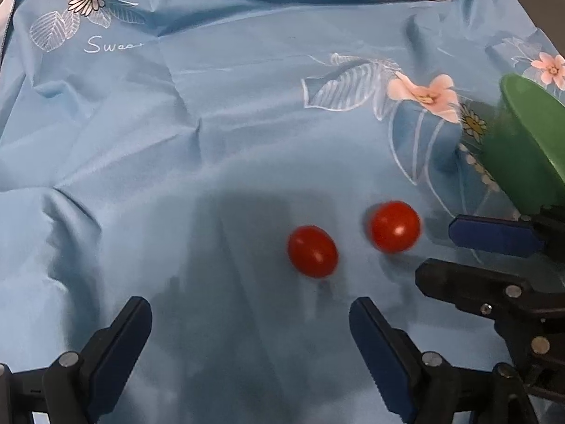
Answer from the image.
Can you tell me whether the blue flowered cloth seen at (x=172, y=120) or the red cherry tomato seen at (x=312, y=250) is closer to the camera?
red cherry tomato
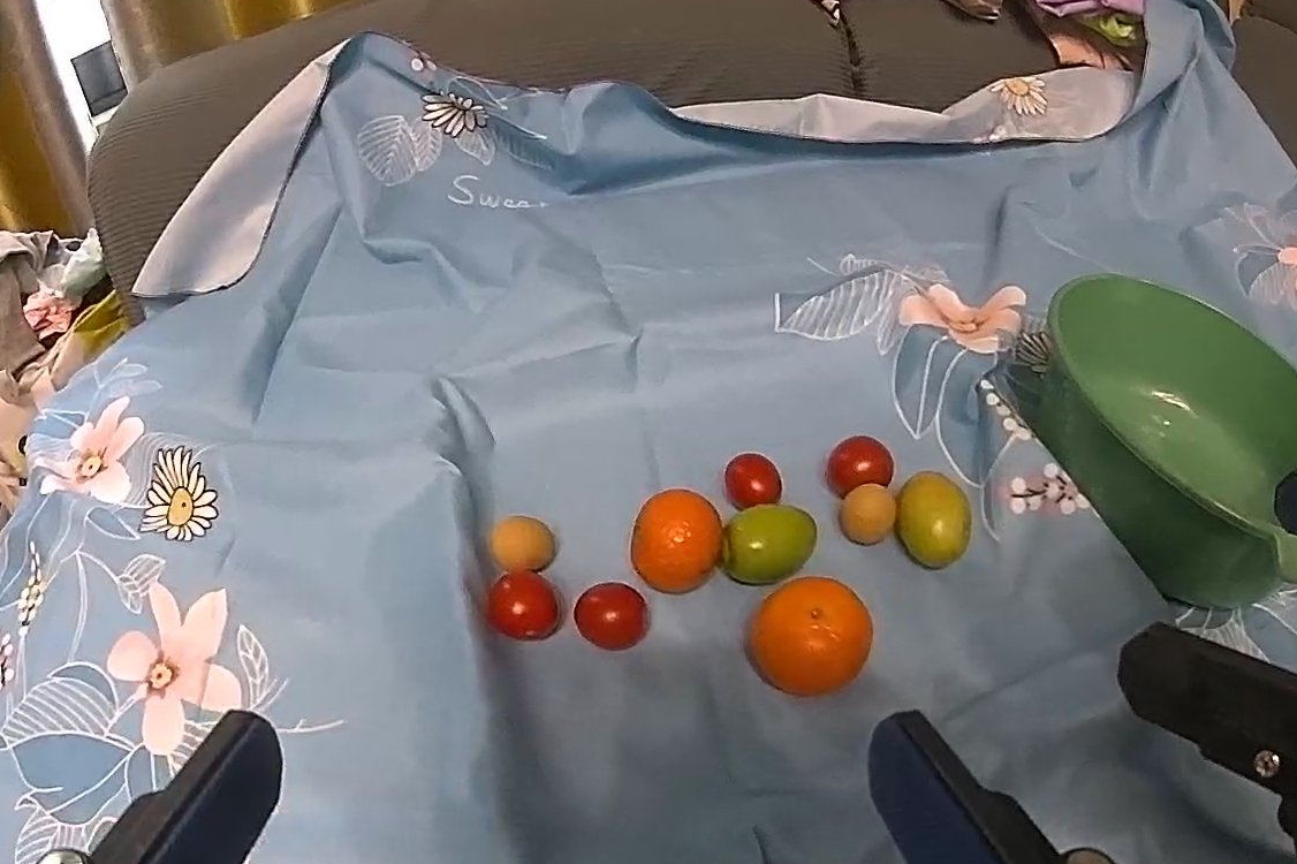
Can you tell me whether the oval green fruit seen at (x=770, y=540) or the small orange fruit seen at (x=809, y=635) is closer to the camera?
small orange fruit
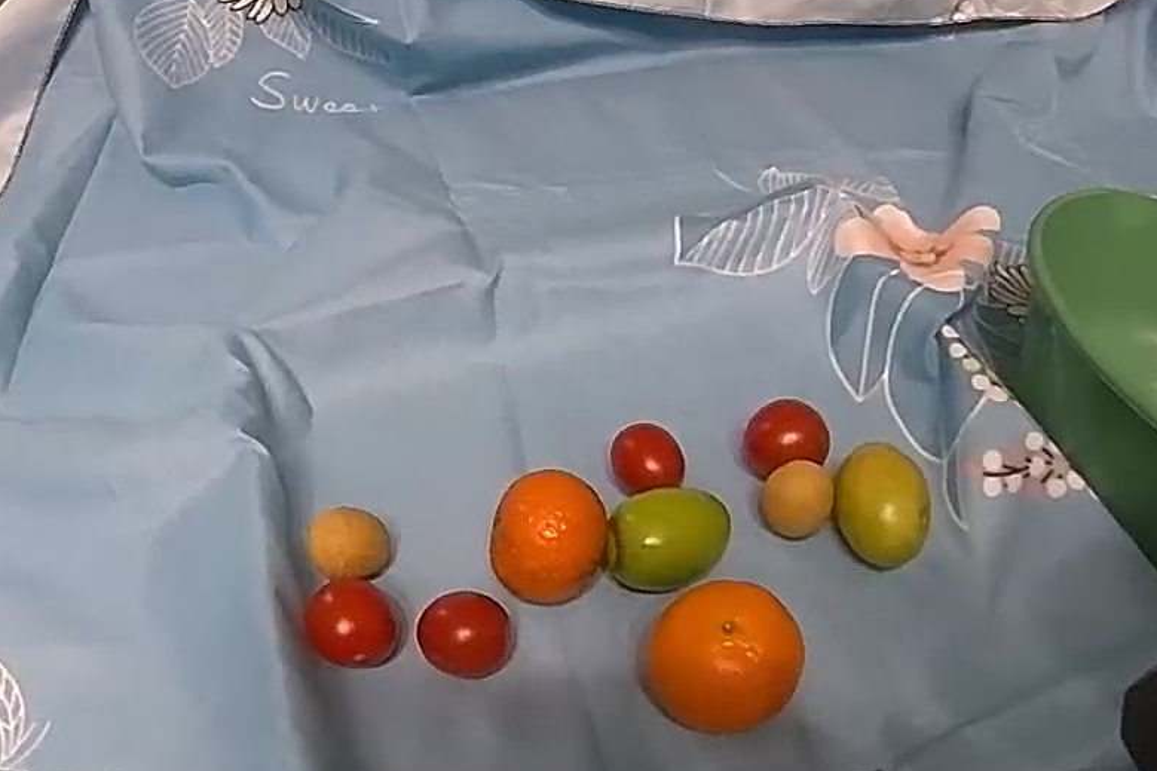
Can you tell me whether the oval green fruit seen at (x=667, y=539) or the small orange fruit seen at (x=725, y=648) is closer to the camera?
small orange fruit
